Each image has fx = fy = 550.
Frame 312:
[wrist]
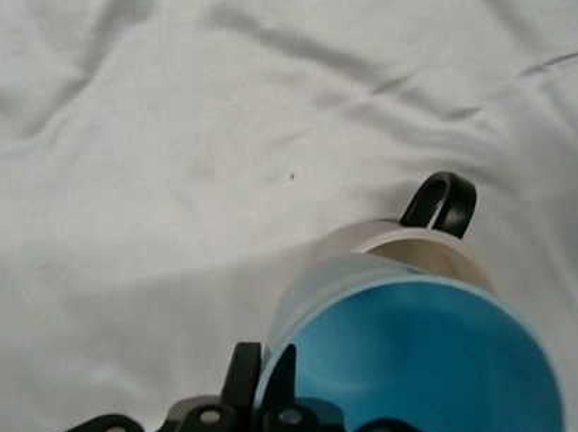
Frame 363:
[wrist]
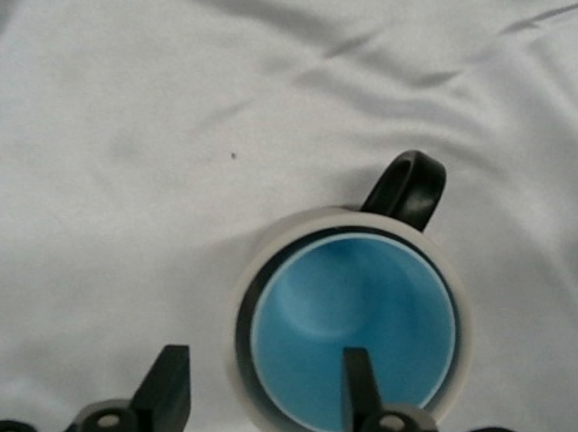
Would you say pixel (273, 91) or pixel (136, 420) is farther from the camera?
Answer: pixel (273, 91)
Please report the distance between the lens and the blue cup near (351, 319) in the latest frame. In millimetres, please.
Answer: 267
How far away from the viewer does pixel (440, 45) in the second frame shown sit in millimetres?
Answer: 278
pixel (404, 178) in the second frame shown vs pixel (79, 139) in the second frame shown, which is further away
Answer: pixel (79, 139) in the second frame shown
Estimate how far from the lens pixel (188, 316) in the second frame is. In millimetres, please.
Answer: 289
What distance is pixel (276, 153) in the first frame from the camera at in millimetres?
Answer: 330
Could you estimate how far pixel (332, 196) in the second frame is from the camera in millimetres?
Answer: 285
